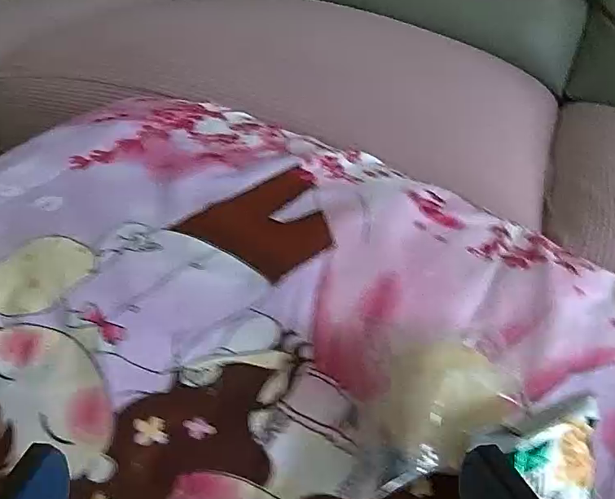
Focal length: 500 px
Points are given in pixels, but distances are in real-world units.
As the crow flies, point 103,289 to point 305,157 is 18.8 cm.
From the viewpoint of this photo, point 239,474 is 18.7 cm away.
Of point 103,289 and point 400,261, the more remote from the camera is point 400,261.
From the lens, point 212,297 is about 24.7 cm away.
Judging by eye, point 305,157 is 37.1 cm from the camera.
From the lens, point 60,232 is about 27.1 cm away.
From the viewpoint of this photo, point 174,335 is 22.8 cm away.
